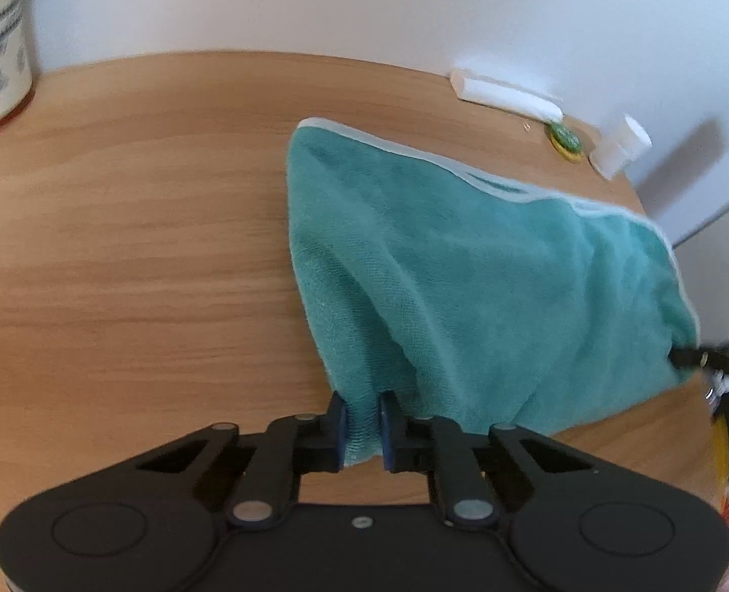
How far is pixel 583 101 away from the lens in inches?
13.46

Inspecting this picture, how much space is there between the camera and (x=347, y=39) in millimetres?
264

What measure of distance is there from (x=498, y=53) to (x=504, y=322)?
26.8 centimetres

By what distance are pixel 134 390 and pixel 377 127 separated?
0.739ft

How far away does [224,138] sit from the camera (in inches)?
8.36

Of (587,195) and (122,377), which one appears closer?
(122,377)

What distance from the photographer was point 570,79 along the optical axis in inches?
12.41

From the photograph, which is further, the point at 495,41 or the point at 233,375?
the point at 495,41

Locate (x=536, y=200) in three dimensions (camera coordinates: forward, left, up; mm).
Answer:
(239, -120, 68)

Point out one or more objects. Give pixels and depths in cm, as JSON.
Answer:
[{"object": "teal towel", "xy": [465, 276], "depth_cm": 19.4}, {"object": "wooden table", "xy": [111, 264], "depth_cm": 16.5}]

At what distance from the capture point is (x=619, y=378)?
0.208 meters

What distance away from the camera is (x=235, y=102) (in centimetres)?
22.6

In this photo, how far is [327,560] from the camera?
0.045 meters

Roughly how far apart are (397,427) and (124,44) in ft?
1.116

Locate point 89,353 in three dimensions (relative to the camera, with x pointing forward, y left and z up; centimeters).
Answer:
(14.7, 13.4, -2.7)

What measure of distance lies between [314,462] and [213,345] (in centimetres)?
9.9

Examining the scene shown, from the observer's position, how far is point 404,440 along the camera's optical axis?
9.4cm

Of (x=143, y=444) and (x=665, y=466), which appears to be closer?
(x=143, y=444)
